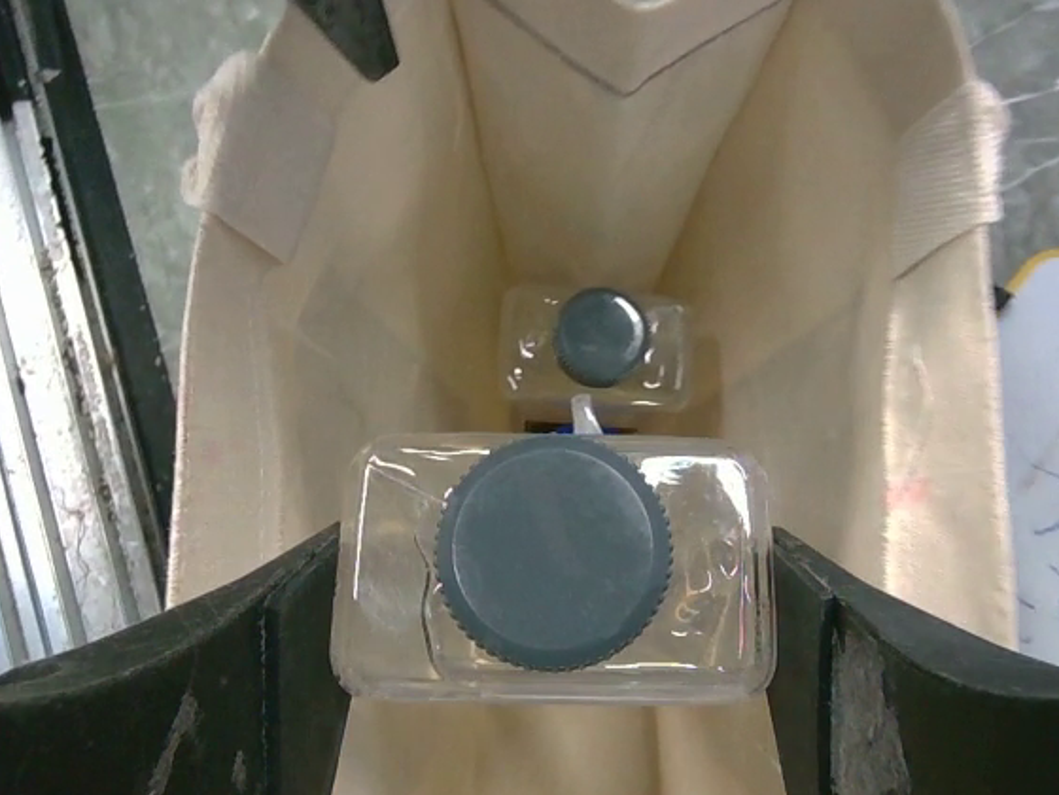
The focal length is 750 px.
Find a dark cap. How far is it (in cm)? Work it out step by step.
Pixel: (553, 553)
Edges: (470, 637), (637, 470)
Size in the image = √((637 − 470)² + (637 − 470)²) = 236 px
True size ≈ 3.5 cm
Depth = focal length × true size / size in the image = 750 × 3.5 / 236 = 11.1 cm
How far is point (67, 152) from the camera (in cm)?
43.7
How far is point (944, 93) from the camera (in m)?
0.182
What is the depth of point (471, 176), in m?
0.272
